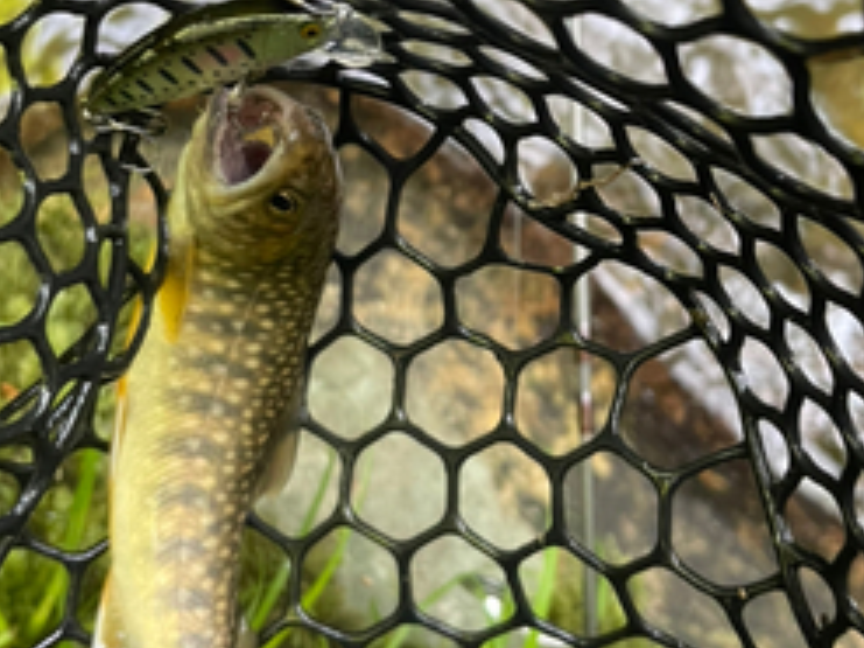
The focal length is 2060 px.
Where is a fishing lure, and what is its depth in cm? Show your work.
Location: (222, 54)
Endpoints: (85, 96), (358, 15)
Size in pixels = √((358 − 85)² + (96 − 15)²) = 285 px
True size ≈ 5.9 cm
Depth = focal length × true size ÷ size in pixels = 2060 × 5.9 ÷ 285 = 42.6 cm
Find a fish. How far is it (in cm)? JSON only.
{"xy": [218, 460], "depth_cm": 48.2}
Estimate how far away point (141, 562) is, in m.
0.481
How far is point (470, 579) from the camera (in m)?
0.594
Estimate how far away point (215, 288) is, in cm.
48.0
